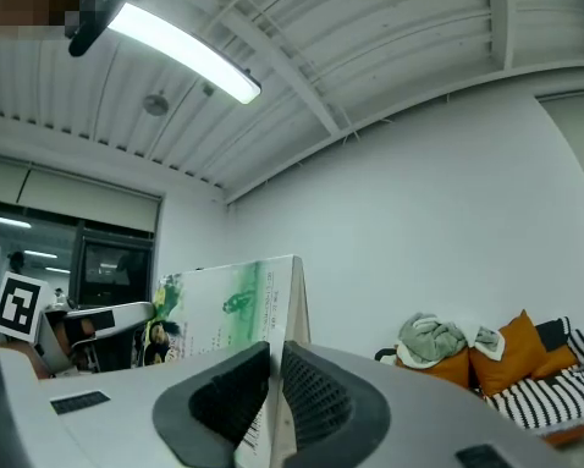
Q: In this picture, how far from the camera is the spot at (416, 279)?
(A) 3 feet
(B) 4 feet
A: (B) 4 feet
Q: In this picture, how far from the camera is the spot at (329, 138)?
(A) 1 foot
(B) 2 feet
(C) 3 feet
(D) 6 feet
A: (D) 6 feet
Q: In this picture, how far from the camera is the spot at (199, 214)?
(A) 5 feet
(B) 8 feet
(C) 3 feet
A: (B) 8 feet
Q: In this picture, how far from the camera is the spot at (131, 166)?
(A) 8 feet
(B) 3 feet
(C) 4 feet
(D) 6 feet
A: (D) 6 feet
Q: In this picture, how far from the camera is the spot at (260, 110)?
(A) 4 feet
(B) 11 feet
(C) 8 feet
(D) 6 feet
A: (D) 6 feet
Q: In this picture, how far from the camera is the spot at (222, 114)?
(A) 17 feet
(B) 5 feet
(C) 10 feet
A: (B) 5 feet
